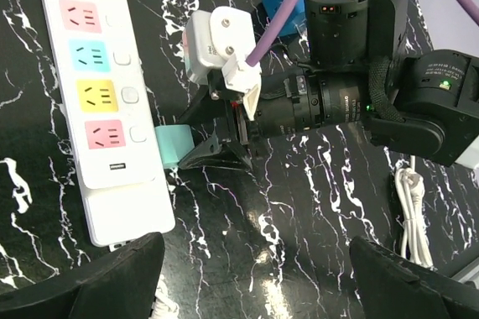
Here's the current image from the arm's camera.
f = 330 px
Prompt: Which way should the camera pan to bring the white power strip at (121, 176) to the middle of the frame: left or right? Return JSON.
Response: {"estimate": "left"}

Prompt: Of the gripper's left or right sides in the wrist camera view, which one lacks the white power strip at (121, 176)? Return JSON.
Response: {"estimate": "right"}

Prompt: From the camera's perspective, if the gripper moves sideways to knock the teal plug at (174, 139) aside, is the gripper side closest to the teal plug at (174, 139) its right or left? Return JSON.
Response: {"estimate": "left"}

